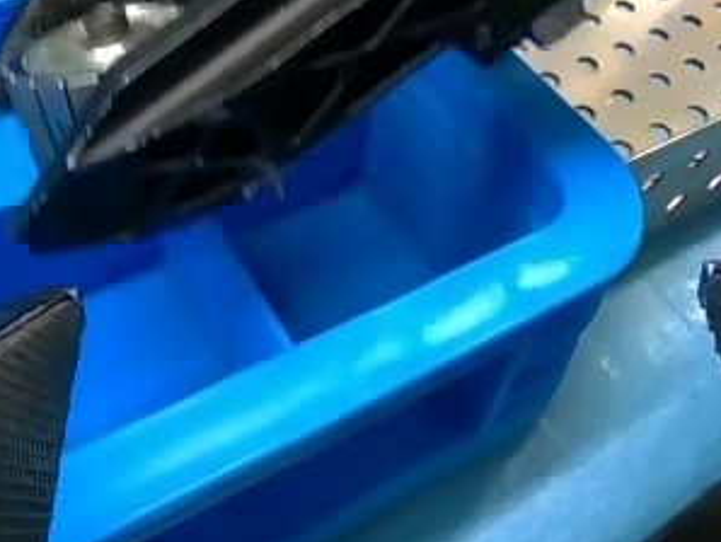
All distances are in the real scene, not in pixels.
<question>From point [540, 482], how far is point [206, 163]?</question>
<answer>About 12.5 cm.</answer>
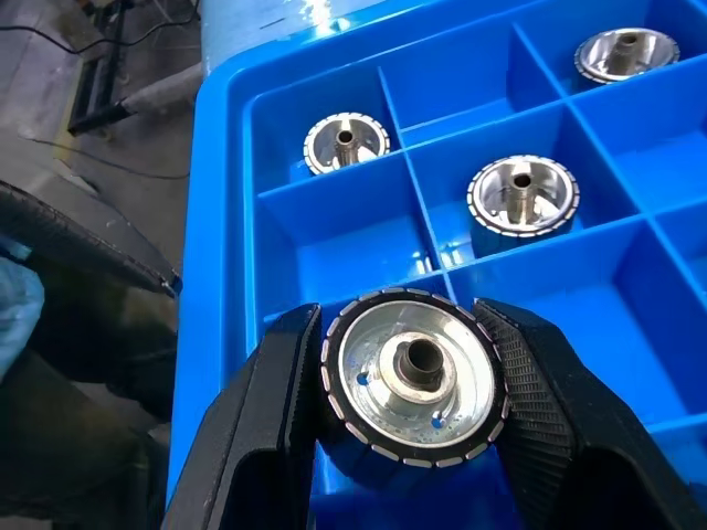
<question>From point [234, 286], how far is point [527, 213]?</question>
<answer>About 9.7 cm.</answer>
